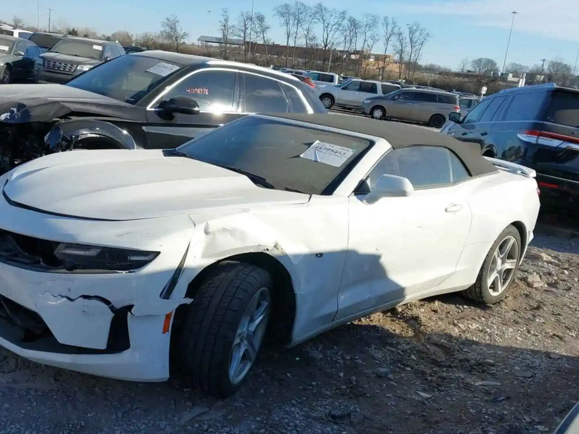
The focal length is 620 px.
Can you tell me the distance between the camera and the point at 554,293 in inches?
246

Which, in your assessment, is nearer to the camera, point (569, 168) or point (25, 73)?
point (569, 168)

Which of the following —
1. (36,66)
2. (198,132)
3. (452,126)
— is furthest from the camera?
(36,66)

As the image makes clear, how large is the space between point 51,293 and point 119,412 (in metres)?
0.74

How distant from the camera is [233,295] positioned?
310 centimetres

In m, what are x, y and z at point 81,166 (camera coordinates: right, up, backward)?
(-1.34, 0.33, -3.89)

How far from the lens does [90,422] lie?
9.86ft

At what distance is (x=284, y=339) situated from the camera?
3630 mm

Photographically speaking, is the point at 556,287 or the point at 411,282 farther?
the point at 556,287

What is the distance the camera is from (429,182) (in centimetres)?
471

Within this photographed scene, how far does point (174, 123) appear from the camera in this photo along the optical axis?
6433 millimetres

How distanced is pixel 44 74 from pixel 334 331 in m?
15.5

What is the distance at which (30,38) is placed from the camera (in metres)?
22.9

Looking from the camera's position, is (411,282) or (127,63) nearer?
(411,282)

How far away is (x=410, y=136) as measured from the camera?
4776 millimetres

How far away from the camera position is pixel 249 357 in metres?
3.44

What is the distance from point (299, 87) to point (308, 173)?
3820 mm

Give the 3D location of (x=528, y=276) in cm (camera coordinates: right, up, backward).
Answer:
(248, -62, -654)

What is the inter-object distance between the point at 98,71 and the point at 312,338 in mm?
4644

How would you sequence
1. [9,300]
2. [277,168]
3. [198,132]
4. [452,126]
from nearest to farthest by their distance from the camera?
1. [9,300]
2. [277,168]
3. [198,132]
4. [452,126]

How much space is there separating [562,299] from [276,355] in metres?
3.42

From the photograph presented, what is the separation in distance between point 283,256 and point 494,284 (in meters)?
2.87

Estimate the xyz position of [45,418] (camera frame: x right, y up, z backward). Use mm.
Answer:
(-1203, -996, -2966)
